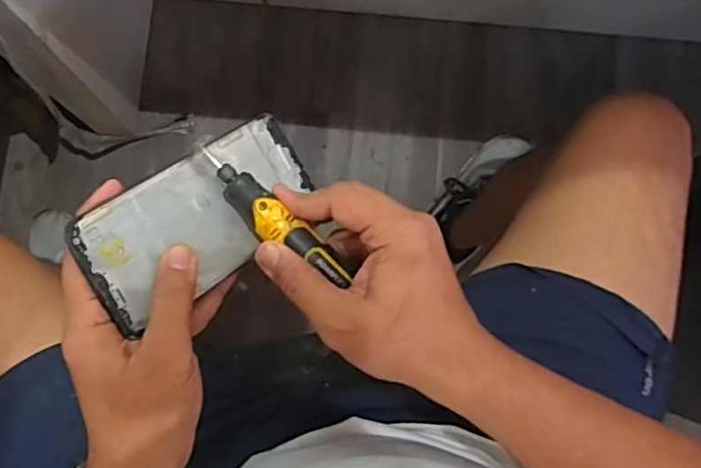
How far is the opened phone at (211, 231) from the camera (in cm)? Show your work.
Edges: (88, 283), (296, 156)
Real span across the line of sight ≈ 14.9 cm
Span in pixels = √((296 − 88)² + (283 − 156)²) = 244 px
Focal length ≈ 630 px
Distance = focal length × real span / span in pixels = 630 × 14.9 / 244 = 38.5 cm
